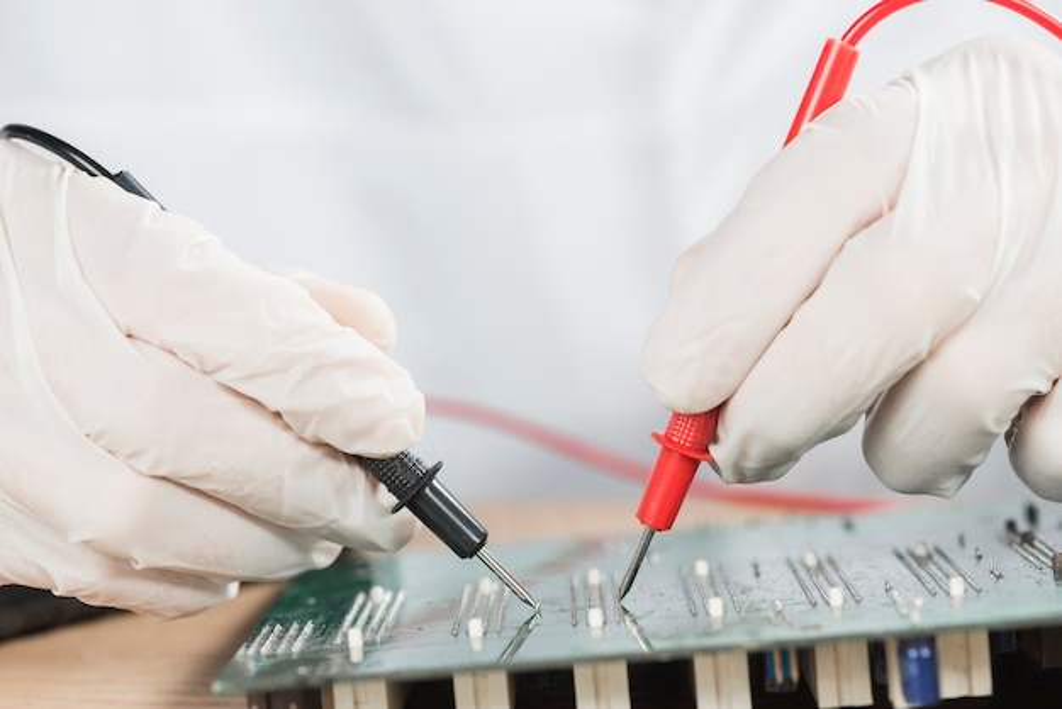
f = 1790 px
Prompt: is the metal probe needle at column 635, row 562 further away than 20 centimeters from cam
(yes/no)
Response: yes

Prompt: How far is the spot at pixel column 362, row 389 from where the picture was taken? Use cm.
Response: around 32.3 centimeters

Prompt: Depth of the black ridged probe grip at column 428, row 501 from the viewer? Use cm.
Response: around 32.4 centimeters

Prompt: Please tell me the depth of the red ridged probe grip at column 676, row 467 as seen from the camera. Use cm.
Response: around 32.3 centimeters

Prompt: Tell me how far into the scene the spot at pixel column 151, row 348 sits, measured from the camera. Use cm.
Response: around 32.7 centimeters

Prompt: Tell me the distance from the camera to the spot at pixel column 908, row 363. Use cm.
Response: around 31.1 centimeters

